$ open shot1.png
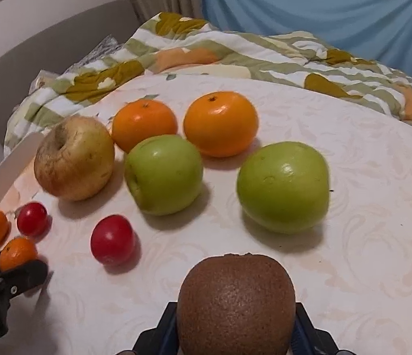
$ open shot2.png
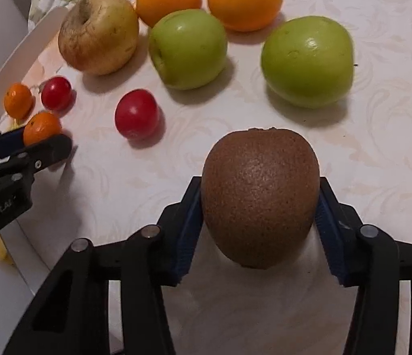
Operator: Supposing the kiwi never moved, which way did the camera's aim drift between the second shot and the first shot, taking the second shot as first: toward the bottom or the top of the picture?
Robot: the top
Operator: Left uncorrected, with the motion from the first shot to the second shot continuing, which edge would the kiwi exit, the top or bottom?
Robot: top
